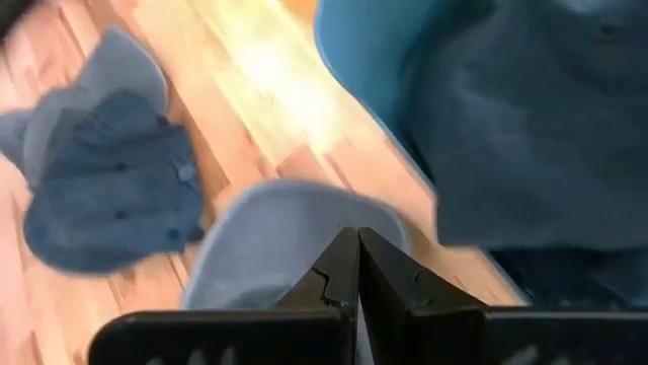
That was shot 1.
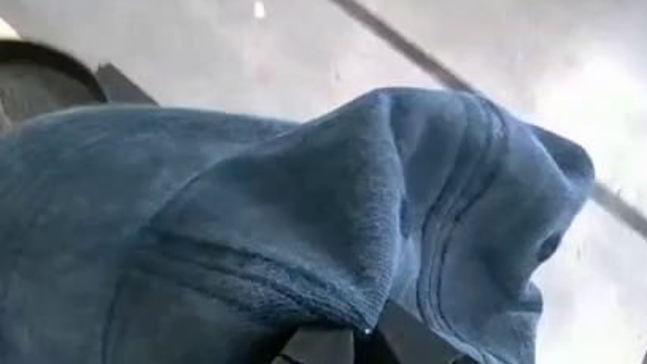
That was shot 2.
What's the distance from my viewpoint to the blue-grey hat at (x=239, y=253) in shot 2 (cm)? From the lens, the blue-grey hat at (x=239, y=253) in shot 2 is about 9.8 centimetres away.
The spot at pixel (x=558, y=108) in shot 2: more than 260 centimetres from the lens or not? no
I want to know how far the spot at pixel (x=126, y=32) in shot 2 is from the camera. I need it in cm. The spot at pixel (x=126, y=32) in shot 2 appears at a camera distance of 158.1 centimetres.
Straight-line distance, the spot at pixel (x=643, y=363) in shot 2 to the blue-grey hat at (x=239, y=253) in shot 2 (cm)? The vector from the spot at pixel (x=643, y=363) in shot 2 to the blue-grey hat at (x=239, y=253) in shot 2 has a length of 159.3 centimetres.
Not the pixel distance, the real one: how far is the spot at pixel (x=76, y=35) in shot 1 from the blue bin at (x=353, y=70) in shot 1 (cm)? The 3D distance between the spot at pixel (x=76, y=35) in shot 1 and the blue bin at (x=353, y=70) in shot 1 comes to 46.6 centimetres.
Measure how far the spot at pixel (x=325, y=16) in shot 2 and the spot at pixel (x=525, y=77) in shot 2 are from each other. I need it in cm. The spot at pixel (x=325, y=16) in shot 2 and the spot at pixel (x=525, y=77) in shot 2 sit about 74.6 centimetres from each other.
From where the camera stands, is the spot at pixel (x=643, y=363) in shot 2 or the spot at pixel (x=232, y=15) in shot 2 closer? Between the spot at pixel (x=643, y=363) in shot 2 and the spot at pixel (x=232, y=15) in shot 2, the one more in the foreground is the spot at pixel (x=643, y=363) in shot 2.
